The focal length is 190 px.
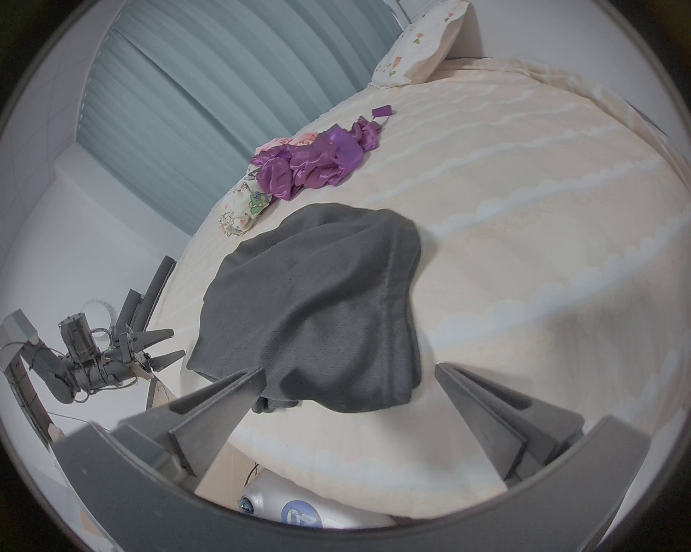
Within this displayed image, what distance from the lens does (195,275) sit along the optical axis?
53.0 cm

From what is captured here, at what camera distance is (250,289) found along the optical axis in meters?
0.196

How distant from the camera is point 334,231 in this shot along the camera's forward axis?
15.5 centimetres

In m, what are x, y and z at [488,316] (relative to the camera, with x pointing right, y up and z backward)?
(0.082, -0.023, -0.089)

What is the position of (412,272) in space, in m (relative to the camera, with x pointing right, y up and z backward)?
(0.048, 0.003, -0.127)

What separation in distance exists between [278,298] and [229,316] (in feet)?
0.329

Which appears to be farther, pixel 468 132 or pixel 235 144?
pixel 235 144

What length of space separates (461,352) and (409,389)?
0.115ft

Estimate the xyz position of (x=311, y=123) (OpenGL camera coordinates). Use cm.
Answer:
(-19.9, 91.1, -91.2)

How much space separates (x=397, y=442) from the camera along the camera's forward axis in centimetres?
8.1

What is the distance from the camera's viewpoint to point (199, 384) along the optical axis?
0.210 meters

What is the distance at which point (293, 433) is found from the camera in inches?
4.43

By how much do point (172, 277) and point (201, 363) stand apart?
1201 millimetres

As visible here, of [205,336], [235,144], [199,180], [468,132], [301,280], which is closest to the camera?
[301,280]

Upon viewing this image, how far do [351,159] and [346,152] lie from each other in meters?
0.022

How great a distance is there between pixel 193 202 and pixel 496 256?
2.744 m

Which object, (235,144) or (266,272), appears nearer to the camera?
(266,272)

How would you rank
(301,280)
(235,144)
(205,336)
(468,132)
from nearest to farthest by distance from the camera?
(301,280)
(468,132)
(205,336)
(235,144)

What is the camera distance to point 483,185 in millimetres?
129

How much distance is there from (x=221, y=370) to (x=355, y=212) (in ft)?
0.682

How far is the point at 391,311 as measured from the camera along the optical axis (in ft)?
0.374

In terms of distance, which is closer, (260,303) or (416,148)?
(260,303)

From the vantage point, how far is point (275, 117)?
45.72 inches
